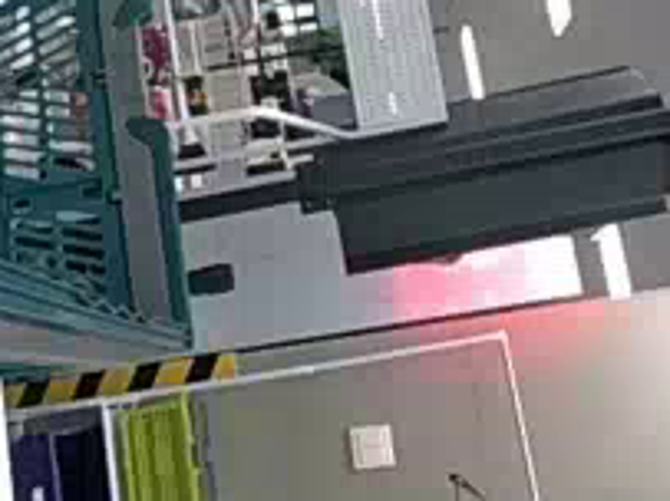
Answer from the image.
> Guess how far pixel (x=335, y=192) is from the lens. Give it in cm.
153.2
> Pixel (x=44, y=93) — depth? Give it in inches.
21.5
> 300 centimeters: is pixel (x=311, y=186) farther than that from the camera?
nope
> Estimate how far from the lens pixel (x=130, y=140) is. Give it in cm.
53.1
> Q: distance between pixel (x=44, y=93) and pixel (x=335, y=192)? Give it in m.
1.011
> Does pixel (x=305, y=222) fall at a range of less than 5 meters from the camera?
yep
